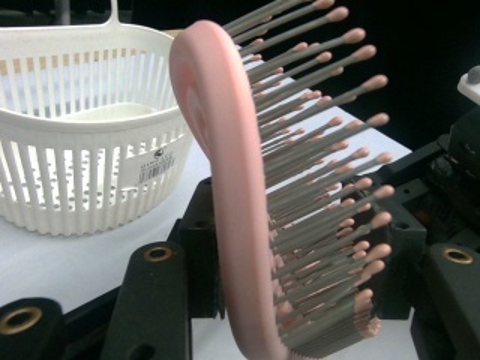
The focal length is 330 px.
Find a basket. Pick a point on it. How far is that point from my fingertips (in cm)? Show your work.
Where the fingertips would meet: at (285, 201), depth ≈ 11.4 cm
Basket: at (71, 134), depth ≈ 16.2 cm
Ahead = object depth - fingertip depth = 16.2 - 11.4 = 4.8 cm
Right of the fingertips ≈ -10.3 cm
Down from the fingertips ≈ -3.0 cm
Total distance = √(ahead² + right² + down²) = √(4.8² + (-10.3)² + (-3.0)²) = 11.8 cm
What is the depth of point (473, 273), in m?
0.063
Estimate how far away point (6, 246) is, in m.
0.206
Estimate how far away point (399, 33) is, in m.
0.990
